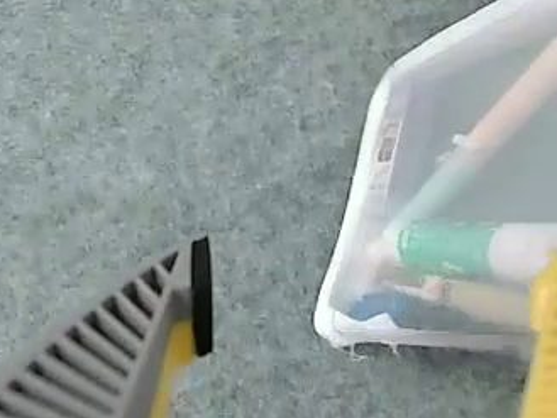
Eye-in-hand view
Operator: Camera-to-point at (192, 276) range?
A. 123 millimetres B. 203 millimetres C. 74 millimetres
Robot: A
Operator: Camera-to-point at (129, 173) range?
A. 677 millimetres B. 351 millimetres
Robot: B
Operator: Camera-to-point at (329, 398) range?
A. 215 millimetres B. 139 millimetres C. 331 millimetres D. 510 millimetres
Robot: C
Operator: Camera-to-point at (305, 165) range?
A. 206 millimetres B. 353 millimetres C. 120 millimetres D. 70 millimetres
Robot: B
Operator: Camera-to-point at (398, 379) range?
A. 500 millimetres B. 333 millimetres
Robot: B
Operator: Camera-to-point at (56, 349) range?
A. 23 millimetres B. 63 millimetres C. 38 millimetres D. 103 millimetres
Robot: D
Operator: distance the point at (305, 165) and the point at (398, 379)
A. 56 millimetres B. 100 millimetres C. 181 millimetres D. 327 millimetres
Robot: B
